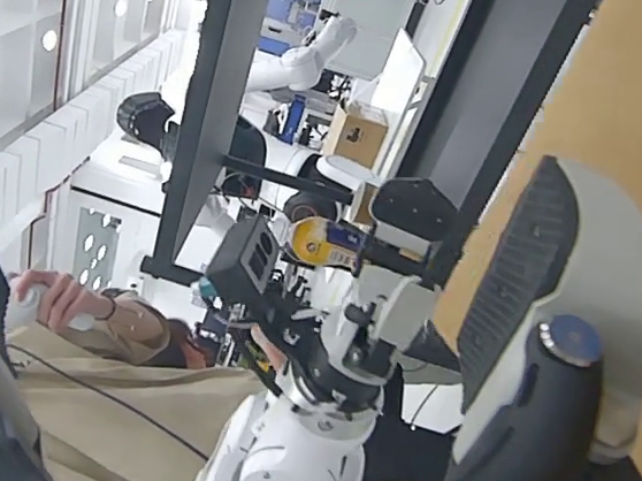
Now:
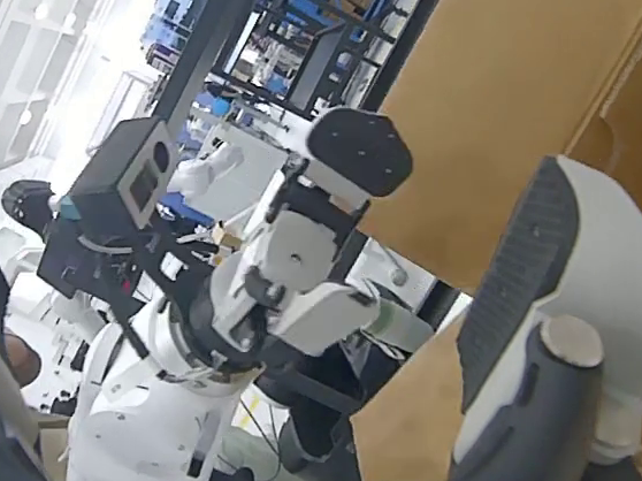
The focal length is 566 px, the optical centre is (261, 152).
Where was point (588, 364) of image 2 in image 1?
on the gripper
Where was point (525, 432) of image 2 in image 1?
on the gripper
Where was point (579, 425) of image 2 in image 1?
on the gripper
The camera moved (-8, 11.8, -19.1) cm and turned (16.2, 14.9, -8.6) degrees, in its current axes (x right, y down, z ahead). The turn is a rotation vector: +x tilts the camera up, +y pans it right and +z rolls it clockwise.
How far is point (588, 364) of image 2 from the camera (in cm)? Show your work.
Same point in image 1: it moves with the camera, so can't triangulate
Depth by eye ~ 6.9 cm
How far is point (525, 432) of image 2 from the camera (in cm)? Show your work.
Same point in image 1: it moves with the camera, so can't triangulate
Depth by eye ~ 6.6 cm
